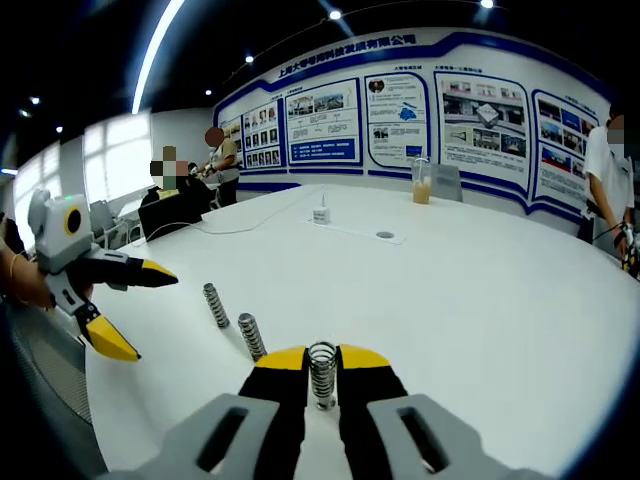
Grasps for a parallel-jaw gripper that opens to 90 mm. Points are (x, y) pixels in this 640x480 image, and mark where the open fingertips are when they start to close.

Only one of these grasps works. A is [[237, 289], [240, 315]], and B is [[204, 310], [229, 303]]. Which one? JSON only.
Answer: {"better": "B", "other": "misses"}

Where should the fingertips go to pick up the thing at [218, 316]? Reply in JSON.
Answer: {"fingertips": [[211, 317], [221, 299]]}

